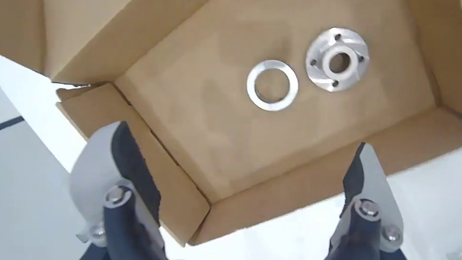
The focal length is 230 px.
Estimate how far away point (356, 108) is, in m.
0.23
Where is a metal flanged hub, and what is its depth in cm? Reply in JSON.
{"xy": [339, 55], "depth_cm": 20.4}
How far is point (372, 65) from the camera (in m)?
0.21
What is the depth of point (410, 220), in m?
0.28
